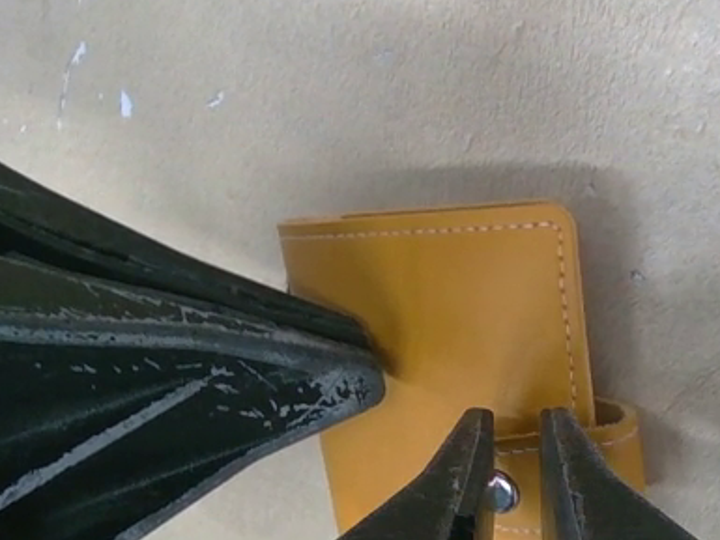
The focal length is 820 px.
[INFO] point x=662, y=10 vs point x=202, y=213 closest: Point x=662, y=10
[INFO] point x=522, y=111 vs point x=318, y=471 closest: Point x=522, y=111
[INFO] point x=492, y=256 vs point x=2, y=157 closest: Point x=492, y=256
